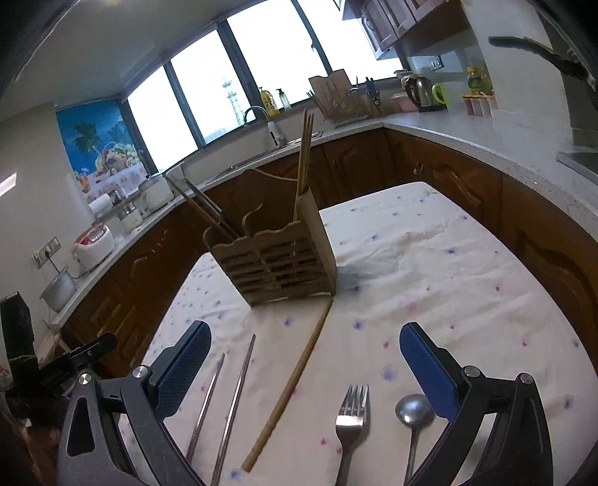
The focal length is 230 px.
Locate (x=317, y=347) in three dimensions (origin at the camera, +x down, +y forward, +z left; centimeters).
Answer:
(10.5, 25.1, -1.6)

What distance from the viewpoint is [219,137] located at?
168.1cm

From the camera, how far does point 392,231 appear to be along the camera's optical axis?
14.77 inches

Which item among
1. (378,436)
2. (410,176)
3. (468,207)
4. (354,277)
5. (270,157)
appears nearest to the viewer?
(378,436)

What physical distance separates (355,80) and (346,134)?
840 mm

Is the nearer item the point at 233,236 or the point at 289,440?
the point at 289,440

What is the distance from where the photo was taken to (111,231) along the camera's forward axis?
125.2 cm

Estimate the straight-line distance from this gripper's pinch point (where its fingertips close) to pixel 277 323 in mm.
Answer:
188

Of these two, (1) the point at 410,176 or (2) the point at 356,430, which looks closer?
(2) the point at 356,430

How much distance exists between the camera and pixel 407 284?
0.27 metres

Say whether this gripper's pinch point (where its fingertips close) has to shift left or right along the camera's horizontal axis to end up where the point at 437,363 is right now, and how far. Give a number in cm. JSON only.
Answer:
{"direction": "right", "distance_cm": 4.9}

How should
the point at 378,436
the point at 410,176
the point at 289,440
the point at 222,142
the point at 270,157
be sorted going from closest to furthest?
1. the point at 378,436
2. the point at 289,440
3. the point at 410,176
4. the point at 270,157
5. the point at 222,142

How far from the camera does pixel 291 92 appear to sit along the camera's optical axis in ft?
5.08

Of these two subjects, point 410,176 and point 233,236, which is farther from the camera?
point 410,176

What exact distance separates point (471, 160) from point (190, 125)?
221.3cm

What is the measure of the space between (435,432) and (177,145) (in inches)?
98.78

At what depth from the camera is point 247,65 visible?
1.41 meters

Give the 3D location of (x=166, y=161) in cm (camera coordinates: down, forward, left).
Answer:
(-97.6, 192.5, 141.5)

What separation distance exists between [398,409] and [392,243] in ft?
0.83

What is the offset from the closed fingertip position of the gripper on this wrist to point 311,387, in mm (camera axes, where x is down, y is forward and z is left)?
(100, 81, -7)

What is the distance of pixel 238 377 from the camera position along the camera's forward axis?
0.25m

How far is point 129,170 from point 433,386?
2532 mm

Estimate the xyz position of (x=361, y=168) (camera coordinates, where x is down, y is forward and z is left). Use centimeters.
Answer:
(-49.3, 120.1, -32.8)

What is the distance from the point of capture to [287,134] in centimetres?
159.7

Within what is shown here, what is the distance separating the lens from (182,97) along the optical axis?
5.116ft

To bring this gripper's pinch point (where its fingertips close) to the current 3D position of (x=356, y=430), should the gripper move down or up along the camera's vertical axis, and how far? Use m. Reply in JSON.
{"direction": "down", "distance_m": 0.107}

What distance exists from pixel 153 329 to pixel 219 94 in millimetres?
1921
